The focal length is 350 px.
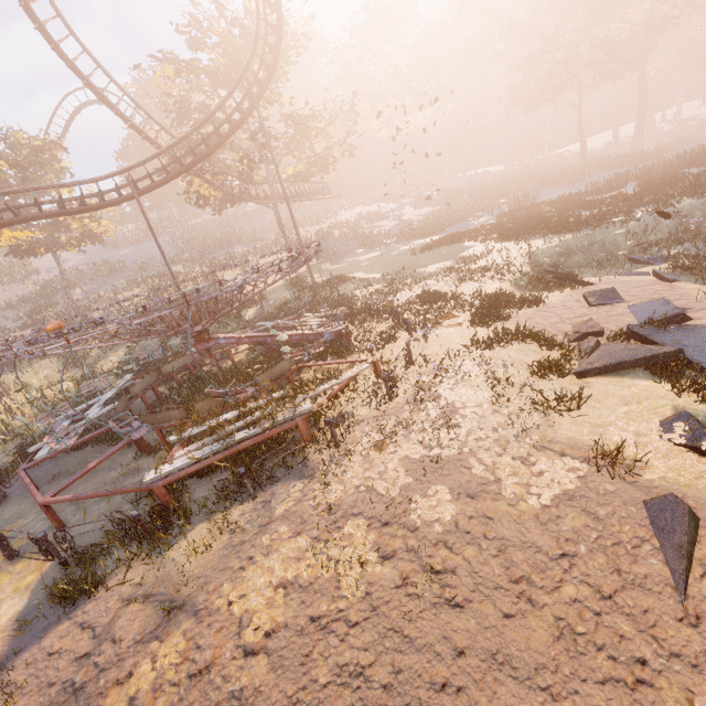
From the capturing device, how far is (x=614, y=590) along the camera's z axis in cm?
416

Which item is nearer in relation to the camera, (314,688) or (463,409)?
(314,688)

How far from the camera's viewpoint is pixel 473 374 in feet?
29.4

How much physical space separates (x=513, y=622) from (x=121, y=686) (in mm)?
4895

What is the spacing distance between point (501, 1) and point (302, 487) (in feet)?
211

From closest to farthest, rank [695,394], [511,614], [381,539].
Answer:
[511,614] < [381,539] < [695,394]

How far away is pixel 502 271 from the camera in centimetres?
1605

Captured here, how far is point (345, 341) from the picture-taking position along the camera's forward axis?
1362cm

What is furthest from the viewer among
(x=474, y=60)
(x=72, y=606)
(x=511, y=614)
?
(x=474, y=60)

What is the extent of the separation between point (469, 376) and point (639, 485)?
161 inches

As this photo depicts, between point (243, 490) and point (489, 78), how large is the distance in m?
89.4

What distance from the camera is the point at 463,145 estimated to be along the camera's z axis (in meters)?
63.8

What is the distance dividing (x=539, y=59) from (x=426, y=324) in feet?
167

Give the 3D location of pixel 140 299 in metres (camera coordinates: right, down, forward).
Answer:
(-21.79, -5.49, 36.22)

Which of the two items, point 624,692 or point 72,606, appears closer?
point 624,692

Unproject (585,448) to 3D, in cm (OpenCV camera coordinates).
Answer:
(410, 169, 624)

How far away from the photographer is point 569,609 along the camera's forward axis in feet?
13.5

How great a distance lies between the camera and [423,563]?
4789 mm

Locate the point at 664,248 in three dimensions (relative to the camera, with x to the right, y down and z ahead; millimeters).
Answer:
(13001, -4349, 14727)

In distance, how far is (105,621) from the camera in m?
5.35

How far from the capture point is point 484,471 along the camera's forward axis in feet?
19.8

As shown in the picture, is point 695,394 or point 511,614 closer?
point 511,614

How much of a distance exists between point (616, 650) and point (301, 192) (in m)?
38.9
